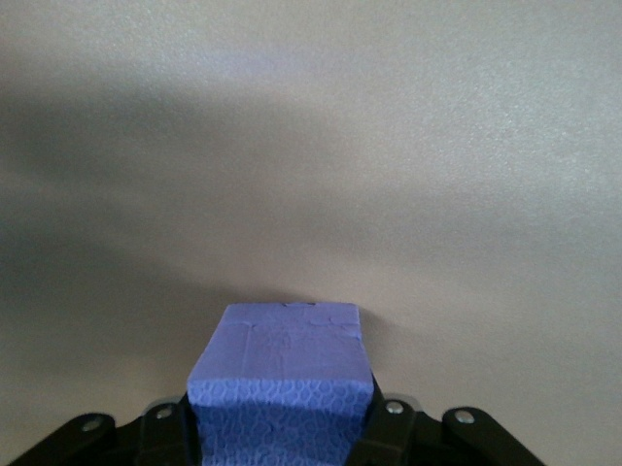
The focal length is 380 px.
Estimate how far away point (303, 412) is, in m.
0.114
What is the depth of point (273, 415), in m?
0.114
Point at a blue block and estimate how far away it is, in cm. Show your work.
Position in the image: (282, 383)
Edges: (188, 384), (372, 384)
Size in the image = 372 - 188 = 184 px
True size ~ 5.6 cm
Depth = focal length * true size / size in the image = 380 * 5.6 / 184 = 11.6 cm
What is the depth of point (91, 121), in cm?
15.0
